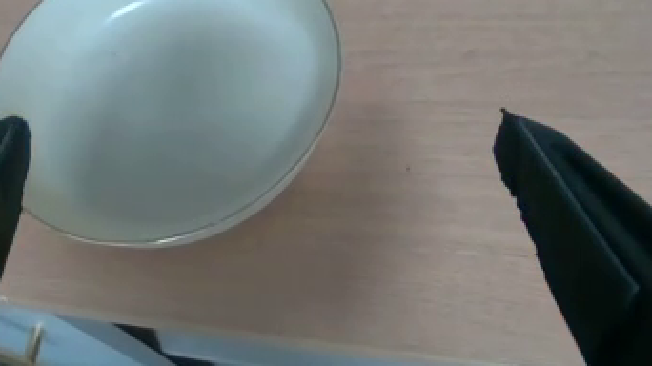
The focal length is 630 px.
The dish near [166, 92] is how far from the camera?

26.6 centimeters

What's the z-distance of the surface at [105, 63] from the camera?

26.9 centimeters

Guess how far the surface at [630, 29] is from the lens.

26.0 centimeters

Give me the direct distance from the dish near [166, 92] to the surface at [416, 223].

12.0 centimeters

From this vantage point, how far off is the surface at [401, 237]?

23.3 centimeters

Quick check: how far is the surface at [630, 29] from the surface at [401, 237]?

12.3 centimeters

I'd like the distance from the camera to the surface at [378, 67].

26.1 centimeters

